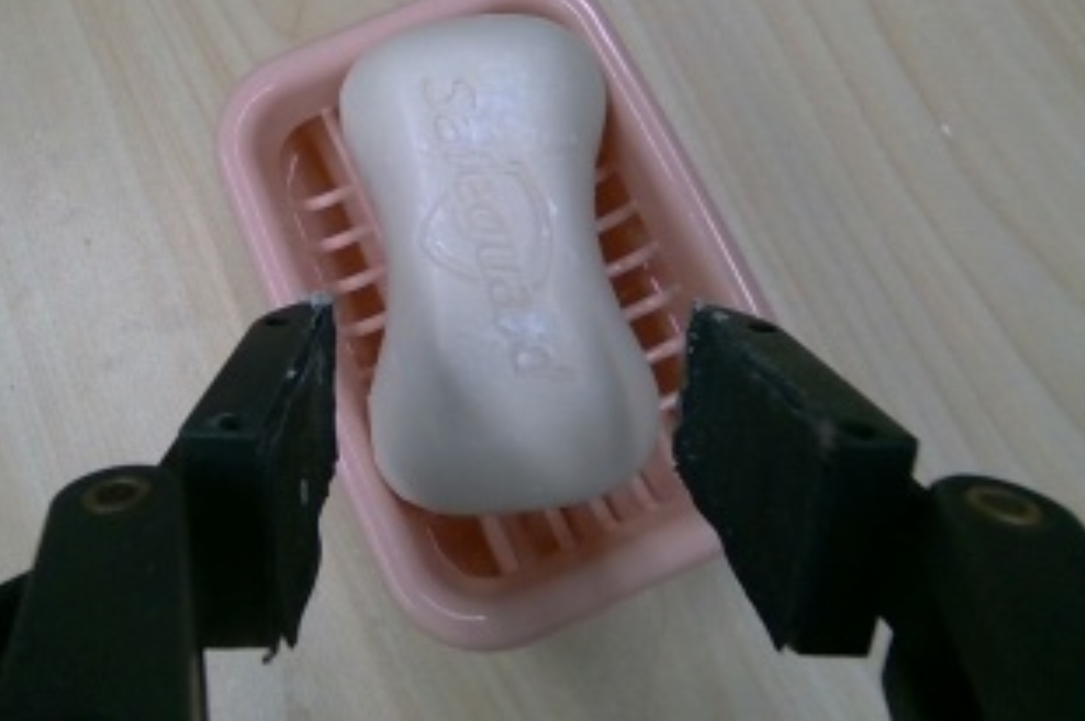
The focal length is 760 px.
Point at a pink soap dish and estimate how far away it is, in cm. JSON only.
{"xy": [498, 579], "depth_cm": 13.7}
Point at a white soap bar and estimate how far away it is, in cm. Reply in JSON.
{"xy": [512, 386], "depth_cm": 12.4}
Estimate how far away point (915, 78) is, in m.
0.184
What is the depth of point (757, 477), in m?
0.077
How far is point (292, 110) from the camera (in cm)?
15.4
